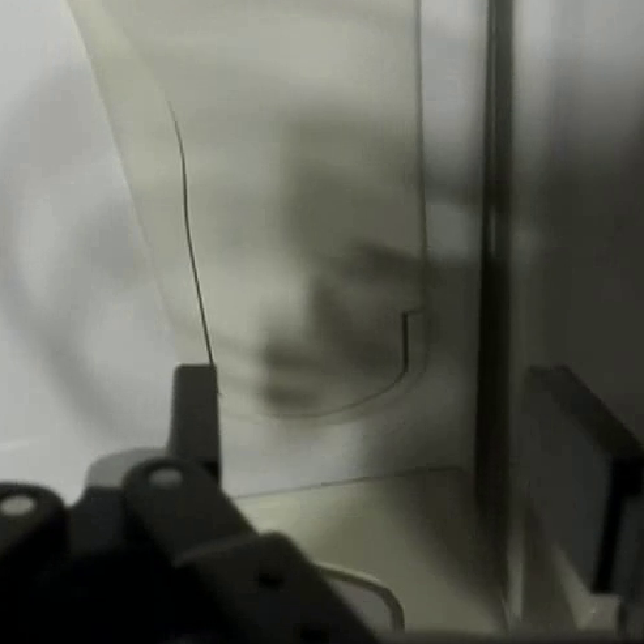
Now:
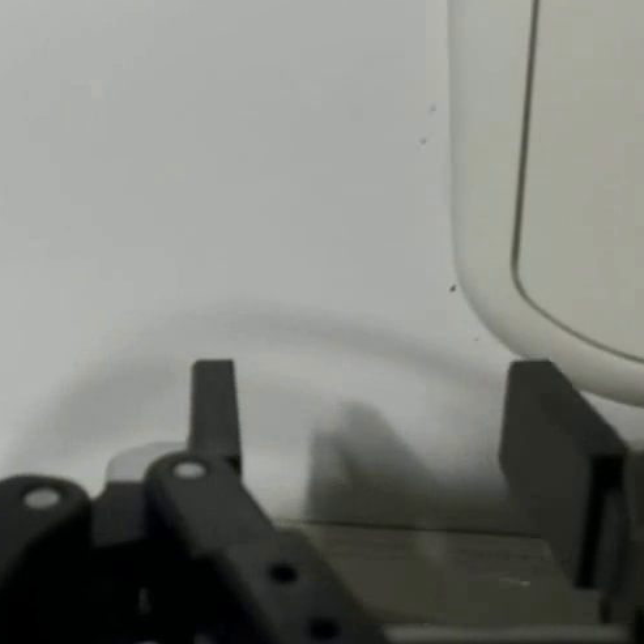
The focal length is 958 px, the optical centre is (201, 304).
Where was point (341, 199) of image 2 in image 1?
[124, 366]
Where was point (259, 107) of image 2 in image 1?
[71, 332]
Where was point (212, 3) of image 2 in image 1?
[37, 291]
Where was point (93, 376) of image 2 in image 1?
[5, 467]
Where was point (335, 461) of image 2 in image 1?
hidden
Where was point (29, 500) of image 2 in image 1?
on the gripper
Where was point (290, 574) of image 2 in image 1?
on the gripper
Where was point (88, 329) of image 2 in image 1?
out of view
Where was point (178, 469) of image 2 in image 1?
on the gripper
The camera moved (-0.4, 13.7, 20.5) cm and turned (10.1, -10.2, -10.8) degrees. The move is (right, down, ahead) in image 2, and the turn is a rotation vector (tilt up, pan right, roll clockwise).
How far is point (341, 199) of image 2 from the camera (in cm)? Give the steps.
In image 1: (124, 366)
Lens distortion: small
Corrected for the turn = (124, 366) rotated by (-10.1, 10.2, 10.8) degrees = (268, 539)
Shift in y = 539 - 199 = 340 px
Pixels from centre = 539 - 304 = 235 px
Depth = (focal length * move down - pixels from centre * move ahead) / shift = (958 * 13.7 - 235 * 20.5) / 340 = (13124.6 - 4817.5) / 340 = 8307.1 / 340 = 24.4 cm
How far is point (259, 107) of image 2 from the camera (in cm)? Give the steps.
In image 1: (71, 332)
Lens distortion: small
Corrected for the turn = (71, 332) rotated by (-10.1, 10.2, 10.8) degrees = (222, 493)
Shift in y = 493 - 107 = 386 px
Pixels from centre = 493 - 304 = 189 px
Depth = (focal length * move down - pixels from centre * move ahead) / shift = (958 * 13.7 - 189 * 20.5) / 386 = (13124.6 - 3874.5) / 386 = 9250.1 / 386 = 24.0 cm
